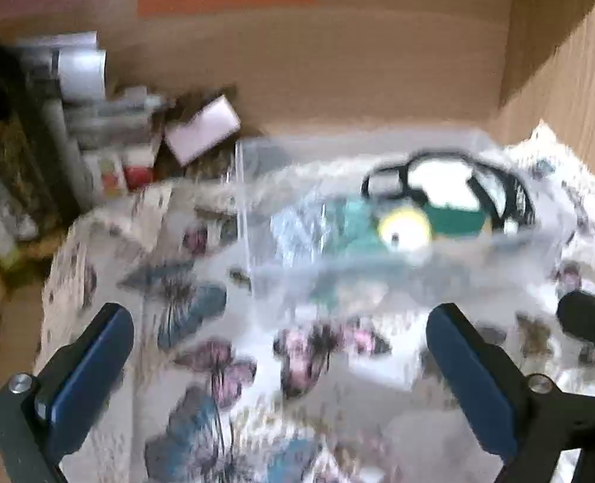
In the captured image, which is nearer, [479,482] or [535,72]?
[479,482]

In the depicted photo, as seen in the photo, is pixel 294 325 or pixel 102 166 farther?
pixel 102 166

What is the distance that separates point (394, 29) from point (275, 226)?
32.2 cm

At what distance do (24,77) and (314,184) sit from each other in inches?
11.92

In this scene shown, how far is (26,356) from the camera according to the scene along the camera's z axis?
0.715ft

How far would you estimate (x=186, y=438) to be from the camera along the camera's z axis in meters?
0.180

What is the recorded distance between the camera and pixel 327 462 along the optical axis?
17.5 centimetres

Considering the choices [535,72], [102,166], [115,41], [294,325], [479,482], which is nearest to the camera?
[479,482]

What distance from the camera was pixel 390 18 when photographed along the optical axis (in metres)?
0.382

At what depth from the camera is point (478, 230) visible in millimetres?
265

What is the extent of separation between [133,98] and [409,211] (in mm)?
252

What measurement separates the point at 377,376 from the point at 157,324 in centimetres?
15.6

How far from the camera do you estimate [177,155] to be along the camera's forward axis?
13.22 inches

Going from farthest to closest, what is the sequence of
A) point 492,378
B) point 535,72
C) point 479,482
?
1. point 535,72
2. point 479,482
3. point 492,378

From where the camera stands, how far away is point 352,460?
0.175m

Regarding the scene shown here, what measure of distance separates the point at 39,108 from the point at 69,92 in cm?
3.4

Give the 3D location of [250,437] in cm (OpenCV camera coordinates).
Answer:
(-2.5, 11.3, 18.5)

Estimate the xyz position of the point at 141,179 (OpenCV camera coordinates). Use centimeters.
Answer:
(-14.3, -5.5, 30.8)

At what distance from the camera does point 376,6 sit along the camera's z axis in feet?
1.207

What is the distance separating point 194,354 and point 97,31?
342mm

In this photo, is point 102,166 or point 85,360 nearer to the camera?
point 85,360

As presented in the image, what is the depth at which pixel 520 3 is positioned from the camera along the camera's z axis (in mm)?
376

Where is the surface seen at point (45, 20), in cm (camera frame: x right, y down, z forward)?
(-27.4, -23.3, 26.8)
